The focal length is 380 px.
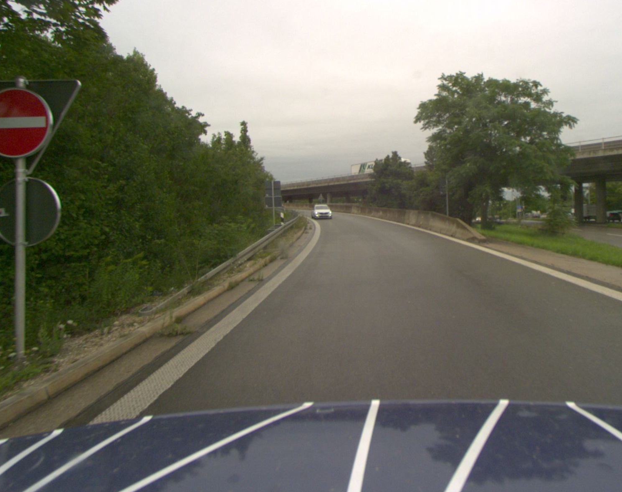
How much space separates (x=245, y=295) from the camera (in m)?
8.05

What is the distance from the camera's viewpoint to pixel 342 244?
16.5 metres

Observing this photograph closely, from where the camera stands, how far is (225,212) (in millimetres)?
16690

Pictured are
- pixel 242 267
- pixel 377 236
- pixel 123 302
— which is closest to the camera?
pixel 123 302

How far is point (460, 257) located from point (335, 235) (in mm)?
10485

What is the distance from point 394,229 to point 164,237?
15.8 metres

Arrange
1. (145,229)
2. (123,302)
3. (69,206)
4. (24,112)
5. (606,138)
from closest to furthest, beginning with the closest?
(24,112)
(69,206)
(123,302)
(145,229)
(606,138)

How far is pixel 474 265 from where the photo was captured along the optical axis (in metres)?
9.36

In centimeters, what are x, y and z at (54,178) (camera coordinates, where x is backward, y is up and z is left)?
(-644, 106, 375)

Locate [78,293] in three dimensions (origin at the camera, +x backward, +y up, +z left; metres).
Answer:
(-7.14, -0.74, 3.69)

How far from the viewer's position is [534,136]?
67.7 ft

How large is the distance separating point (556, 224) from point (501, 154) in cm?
662

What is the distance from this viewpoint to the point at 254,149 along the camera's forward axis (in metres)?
27.0

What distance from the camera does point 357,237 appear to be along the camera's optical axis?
18758 mm

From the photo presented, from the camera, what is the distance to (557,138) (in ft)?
57.0

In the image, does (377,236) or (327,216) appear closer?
(377,236)

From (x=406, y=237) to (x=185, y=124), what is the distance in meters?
10.9

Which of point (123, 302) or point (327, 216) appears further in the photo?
point (327, 216)

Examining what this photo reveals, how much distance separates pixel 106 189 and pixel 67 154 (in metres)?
1.73

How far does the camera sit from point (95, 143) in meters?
7.03

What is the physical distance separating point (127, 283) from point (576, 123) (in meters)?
20.7

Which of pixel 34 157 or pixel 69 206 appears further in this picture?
pixel 69 206

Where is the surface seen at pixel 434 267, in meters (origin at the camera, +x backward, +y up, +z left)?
(-9.61, -0.56, -3.29)
